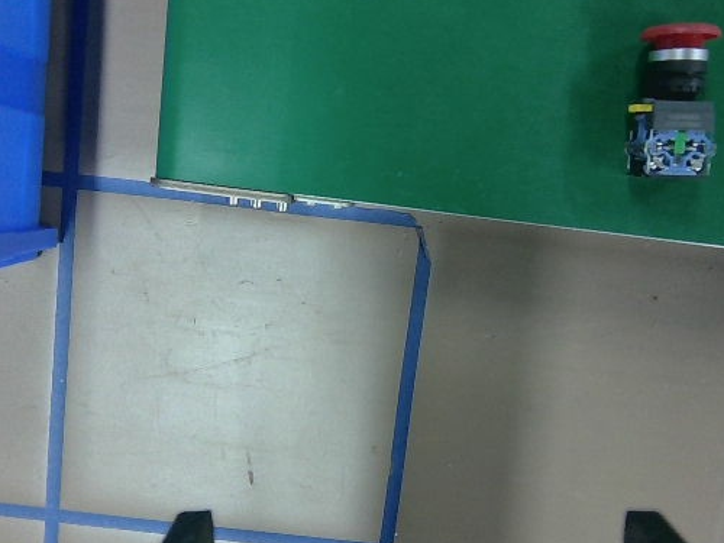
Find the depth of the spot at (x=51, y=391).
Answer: 47.0 centimeters
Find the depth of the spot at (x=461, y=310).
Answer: 45.7 centimeters
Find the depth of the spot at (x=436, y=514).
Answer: 47.9 centimeters
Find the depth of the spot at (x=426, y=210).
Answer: 37.8 centimeters
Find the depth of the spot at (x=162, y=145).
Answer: 37.5 centimeters
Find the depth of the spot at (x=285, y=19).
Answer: 36.6 centimeters
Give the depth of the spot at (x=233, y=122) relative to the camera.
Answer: 37.3 centimeters
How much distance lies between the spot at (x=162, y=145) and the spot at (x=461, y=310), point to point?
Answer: 21.9 centimeters
